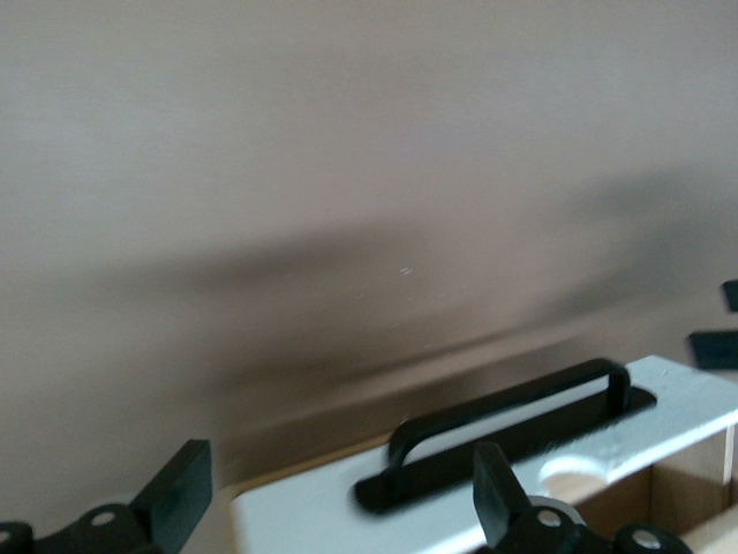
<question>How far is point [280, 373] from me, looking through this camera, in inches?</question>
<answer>Around 14.0 inches</answer>
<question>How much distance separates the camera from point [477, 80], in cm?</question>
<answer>Around 37.0 centimeters</answer>
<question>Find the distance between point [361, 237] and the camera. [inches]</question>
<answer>Around 14.1 inches</answer>
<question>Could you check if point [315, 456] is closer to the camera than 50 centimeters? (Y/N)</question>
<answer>Y</answer>
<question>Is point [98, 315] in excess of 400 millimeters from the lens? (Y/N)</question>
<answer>N</answer>
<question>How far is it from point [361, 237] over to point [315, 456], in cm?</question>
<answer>Around 19.1 centimeters</answer>
